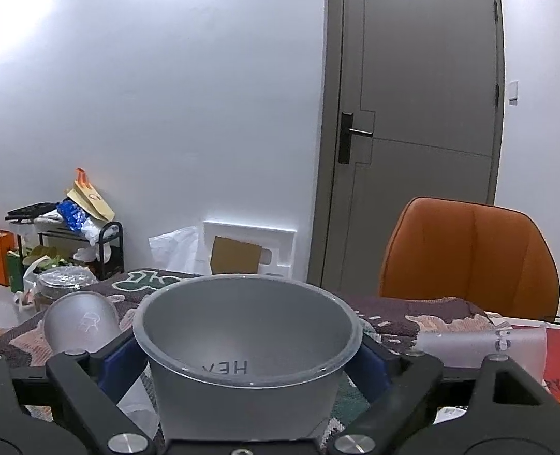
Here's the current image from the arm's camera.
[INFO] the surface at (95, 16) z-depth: 1.70 m
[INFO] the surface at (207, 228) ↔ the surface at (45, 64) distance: 1.37 m
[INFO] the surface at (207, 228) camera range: 1.86 m
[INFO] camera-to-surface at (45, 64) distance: 1.79 m
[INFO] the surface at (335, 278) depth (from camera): 1.85 m
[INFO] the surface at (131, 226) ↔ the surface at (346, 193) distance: 1.11 m
